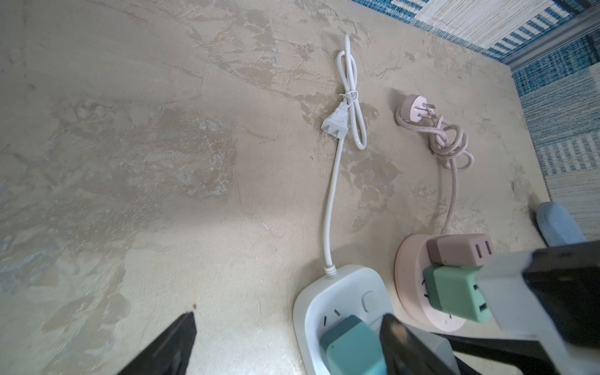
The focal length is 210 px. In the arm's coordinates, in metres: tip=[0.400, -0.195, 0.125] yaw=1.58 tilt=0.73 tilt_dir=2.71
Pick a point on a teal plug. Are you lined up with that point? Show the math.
Teal plug: pixel (455, 294)
Where the gripper would land if lowered straight down: (242, 261)
Gap right in the image ~ 0.202 m
Gap up in the image ~ -0.034 m
Image right, in the arm's axes = (cos(yaw), sin(yaw)) = (cos(1.58), sin(1.58)) = (-0.009, 1.000)
Image up, in the arm's axes = (-sin(yaw), cos(yaw)) = (-1.000, -0.009)
Move = gap right * image right + gap up * image up = 0.202 * (-0.009, 1.000) + (-0.034) * (-1.000, -0.009) = (0.032, 0.202) m
New position = tip + move = (0.400, -0.195) + (0.032, 0.202) = (0.432, 0.007) m
Distance to move = sqrt(0.032**2 + 0.202**2) = 0.205 m
Lined up (within 0.02 m)? 0.205 >= 0.02, so no
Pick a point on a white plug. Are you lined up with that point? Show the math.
White plug: pixel (334, 127)
Where the gripper would land if lowered straight down: (242, 261)
Gap right in the image ~ 0.104 m
Gap up in the image ~ 0.140 m
Image right, in the arm's axes = (cos(yaw), sin(yaw)) = (cos(1.58), sin(1.58)) = (-0.009, 1.000)
Image up, in the arm's axes = (-sin(yaw), cos(yaw)) = (-1.000, -0.009)
Move = gap right * image right + gap up * image up = 0.104 * (-0.009, 1.000) + 0.140 * (-1.000, -0.009) = (-0.141, 0.103) m
New position = tip + move = (0.400, -0.195) + (-0.141, 0.103) = (0.259, -0.092) m
Distance to move = sqrt((-0.141)**2 + 0.103**2) = 0.175 m
Lined up (within 0.02 m)? 0.175 >= 0.02, so no
